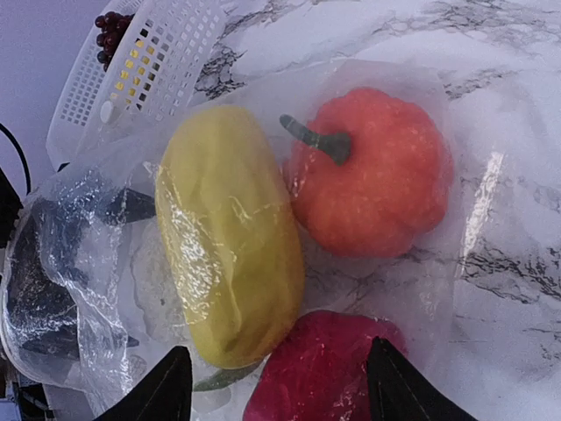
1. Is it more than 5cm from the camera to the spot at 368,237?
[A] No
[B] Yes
[B]
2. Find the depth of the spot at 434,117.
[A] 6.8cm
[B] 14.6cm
[B]
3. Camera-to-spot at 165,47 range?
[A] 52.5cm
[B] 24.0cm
[B]
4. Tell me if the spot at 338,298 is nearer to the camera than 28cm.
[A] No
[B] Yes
[B]
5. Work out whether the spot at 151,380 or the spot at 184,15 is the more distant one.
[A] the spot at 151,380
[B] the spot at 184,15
[B]
